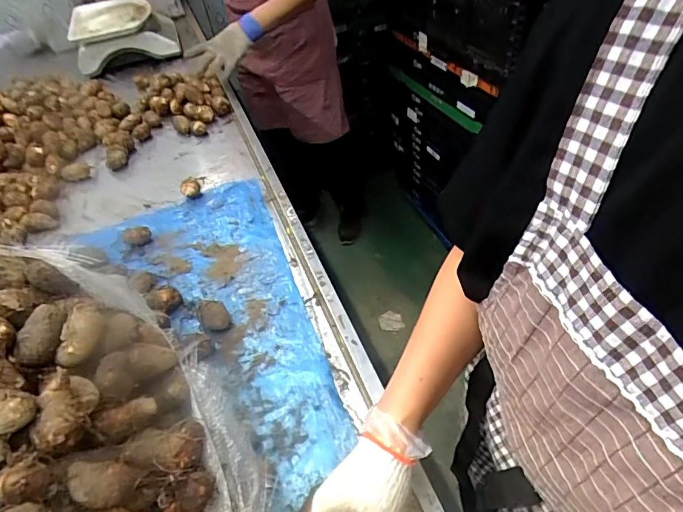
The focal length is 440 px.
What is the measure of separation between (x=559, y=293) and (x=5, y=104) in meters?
1.347

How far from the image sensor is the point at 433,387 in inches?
16.38

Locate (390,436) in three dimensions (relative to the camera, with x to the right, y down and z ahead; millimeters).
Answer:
(43, 158, 390)

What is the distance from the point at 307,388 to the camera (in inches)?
22.77

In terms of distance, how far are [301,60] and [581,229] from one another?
42.79 inches

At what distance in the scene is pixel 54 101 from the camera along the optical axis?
43.64 inches

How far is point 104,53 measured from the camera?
1163mm

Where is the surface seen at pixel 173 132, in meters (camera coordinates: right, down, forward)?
(-0.386, -0.284, 1.022)

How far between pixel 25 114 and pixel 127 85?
0.907 feet

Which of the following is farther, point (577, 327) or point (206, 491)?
point (206, 491)

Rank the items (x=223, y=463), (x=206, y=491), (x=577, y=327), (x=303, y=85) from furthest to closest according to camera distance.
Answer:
(x=303, y=85) > (x=223, y=463) > (x=206, y=491) > (x=577, y=327)

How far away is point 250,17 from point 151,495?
97.0 centimetres

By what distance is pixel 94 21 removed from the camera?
1.141m

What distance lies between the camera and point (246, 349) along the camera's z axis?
0.632 meters

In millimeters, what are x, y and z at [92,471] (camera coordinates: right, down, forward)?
(-205, 178, 367)

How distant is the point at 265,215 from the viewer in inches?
31.86

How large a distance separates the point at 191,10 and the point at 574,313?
1.519m

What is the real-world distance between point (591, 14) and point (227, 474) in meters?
0.479

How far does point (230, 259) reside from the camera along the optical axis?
75.3 cm

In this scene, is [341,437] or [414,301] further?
[414,301]

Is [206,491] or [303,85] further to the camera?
[303,85]

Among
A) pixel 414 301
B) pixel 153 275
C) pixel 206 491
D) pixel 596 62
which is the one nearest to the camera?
pixel 596 62

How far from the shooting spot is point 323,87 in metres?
1.259
